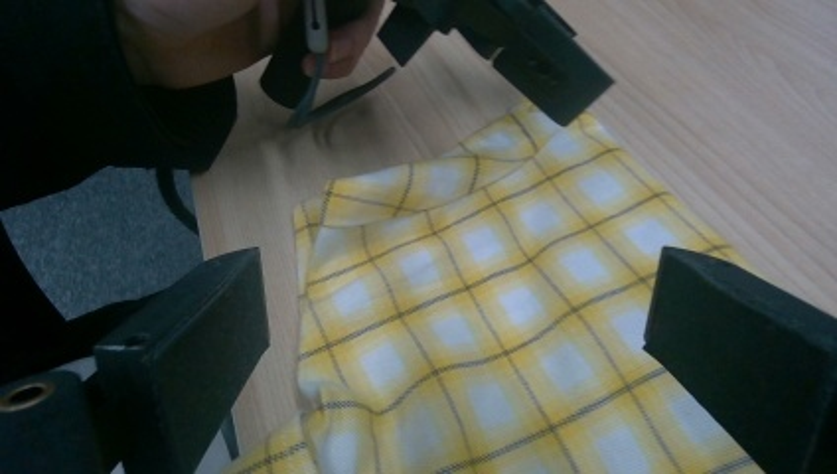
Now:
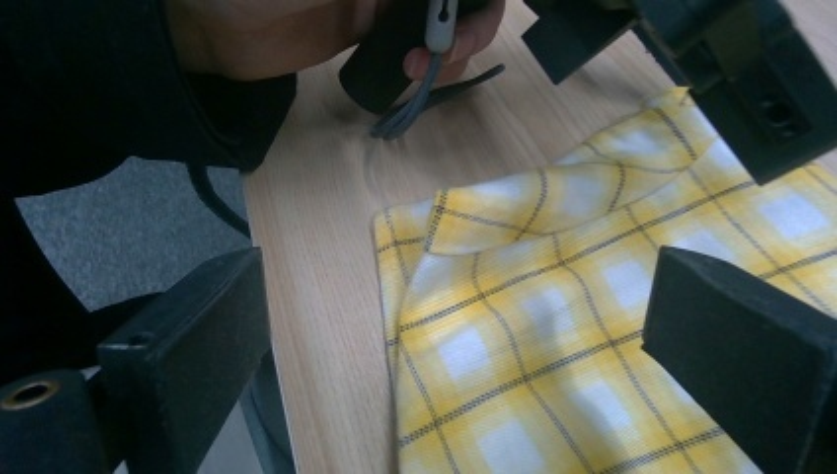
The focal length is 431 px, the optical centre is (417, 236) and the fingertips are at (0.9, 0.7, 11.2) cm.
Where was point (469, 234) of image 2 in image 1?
[353, 211]
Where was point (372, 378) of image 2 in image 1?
[287, 323]
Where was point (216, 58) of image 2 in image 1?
[154, 73]
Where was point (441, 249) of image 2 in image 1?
[331, 223]
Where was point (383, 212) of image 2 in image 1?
[300, 203]
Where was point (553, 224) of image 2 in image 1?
[424, 203]
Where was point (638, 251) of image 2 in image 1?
[491, 221]
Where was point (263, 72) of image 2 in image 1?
[193, 81]
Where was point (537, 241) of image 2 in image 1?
[413, 217]
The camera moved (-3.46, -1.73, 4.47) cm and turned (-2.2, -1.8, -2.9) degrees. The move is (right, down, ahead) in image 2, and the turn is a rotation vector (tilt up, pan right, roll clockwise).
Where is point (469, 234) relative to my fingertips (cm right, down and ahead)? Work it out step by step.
Match in image 1: (353, 211)
Lens distortion: small
With the camera's turn undone = (353, 211) rotated by (2.2, 1.8, 2.9) degrees = (368, 192)
Parallax in x = 368 - 469 = -101 px
Pixels from centre = 368 - 417 = -49 px
Depth = (focal length · move right - pixels from centre · move ahead) / parallax = (431 · (-3.46) - (-49) · 4.47) / (-101) = (-1491.26 - (-219.03)) / (-101) = -1272.23 / (-101) = 12.6 cm
Right of the camera = (x - centre x) · depth / focal length = (469 - 417) · 12.6 / 431 = 1.5 cm
Down from the camera = (y - centre y) · depth / focal length = (234 - 236) · 12.6 / 431 = -0.1 cm
From the fingertips = (right, down, depth) - fingertips = (1.5, -0.1, 12.6) - (0.9, 0.7, 11.2) = (0.6, -0.8, 1.4) cm
Would closing now pinch that exact spot? no
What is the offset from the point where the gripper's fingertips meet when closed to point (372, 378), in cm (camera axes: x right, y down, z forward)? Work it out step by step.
Match in image 1: (287, 323)
Lens distortion: small
With the camera's turn undone = (287, 323) rotated by (2.2, 1.8, 2.9) degrees = (299, 299)
Parallax in y = 299 - 378 = -79 px
Pixels from centre = 299 - 236 = 63 px
Depth = (focal length · move down - pixels from centre · move ahead) / parallax = (431 · (-1.73) - 63 · 4.47) / (-79) = (-745.63 - 281.61) / (-79) = -1027.24 / (-79) = 13.0 cm
Right of the camera = (x - centre x) · depth / focal length = (372 - 417) · 13.0 / 431 = -1.4 cm
Down from the camera = (y - centre y) · depth / focal length = (378 - 236) · 13.0 / 431 = 4.3 cm
From the fingertips = (right, down, depth) - fingertips = (-1.4, 4.3, 13.0) - (0.9, 0.7, 11.2) = (-2.3, 3.6, 1.8) cm
Would closing now pinch that exact spot? no
